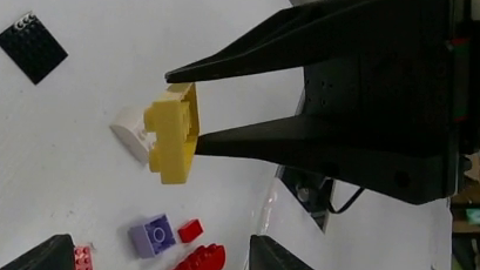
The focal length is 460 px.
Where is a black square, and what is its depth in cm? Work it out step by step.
Pixel: (29, 47)
Edge pixels: (12, 24), (51, 70)
Span in pixels = sqrt((51 - 12)^2 + (70 - 24)^2) = 60 px
Real span ≈ 4.8 cm
Depth = focal length * real span / span in pixels = 460 * 4.8 / 60 = 36.8 cm
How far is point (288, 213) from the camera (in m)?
0.61
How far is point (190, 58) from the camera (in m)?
0.54
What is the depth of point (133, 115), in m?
0.44
